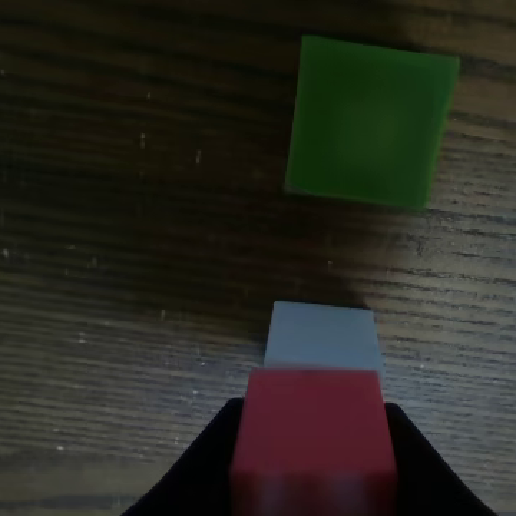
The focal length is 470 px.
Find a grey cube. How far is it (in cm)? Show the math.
Pixel: (324, 334)
Edge pixels: (269, 333), (377, 341)
Span in the image = √((377 − 269)² + (341 − 333)²) = 108 px
True span ≈ 2.5 cm
Distance from the camera = focal length × true span / span in the image = 470 × 2.5 / 108 = 10.9 cm
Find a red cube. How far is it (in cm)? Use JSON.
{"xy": [310, 445], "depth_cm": 7.4}
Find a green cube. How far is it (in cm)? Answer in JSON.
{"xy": [370, 118], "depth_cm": 7.7}
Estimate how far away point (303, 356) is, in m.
0.100
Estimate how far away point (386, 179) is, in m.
0.081
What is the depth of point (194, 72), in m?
0.100
